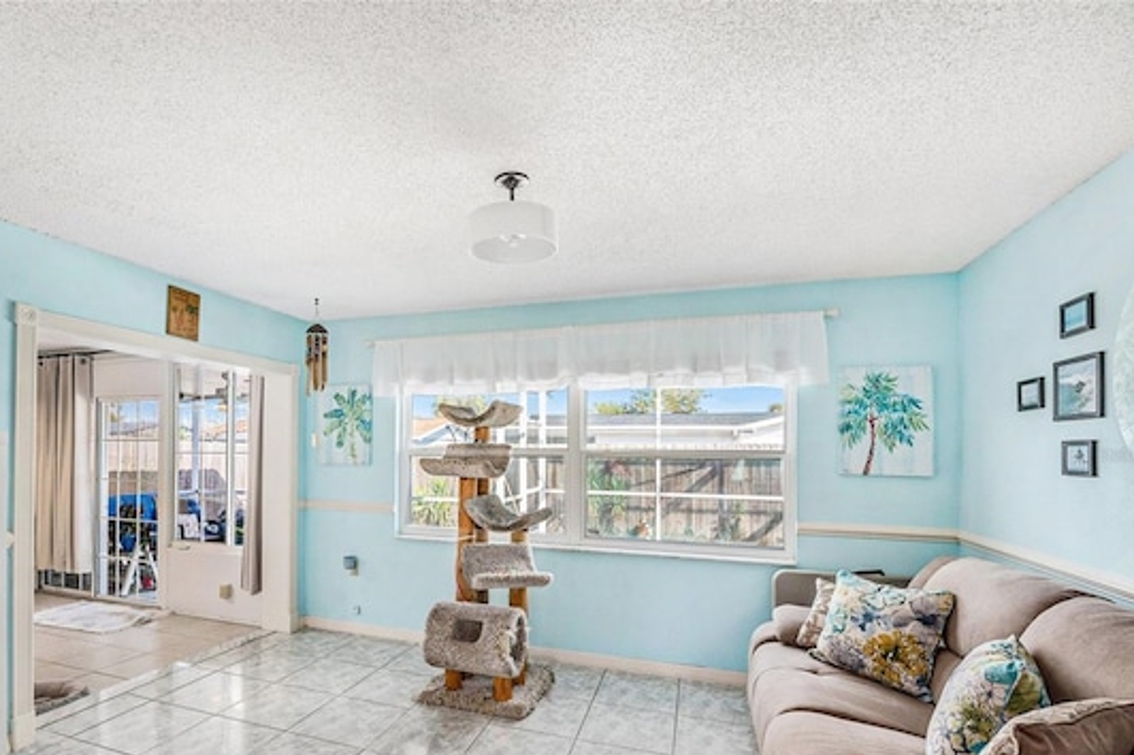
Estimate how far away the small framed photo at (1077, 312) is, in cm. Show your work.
Edges: (1094, 292), (1060, 337)
Physical span ~ 20.5 cm
Span in the image = sqrt((1094 - 1060)**2 + (337 - 292)**2) = 56 px
Focal length ~ 610 px
Depth = focal length * physical span / span in the image = 610 * 20.5 / 56 = 223.3 cm
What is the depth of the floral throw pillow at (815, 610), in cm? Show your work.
Edges: (827, 578), (804, 649)
Physical span ~ 33.6 cm
Span in the image = sqrt((827 - 804)**2 + (649 - 578)**2) = 75 px
Depth = focal length * physical span / span in the image = 610 * 33.6 / 75 = 273.3 cm
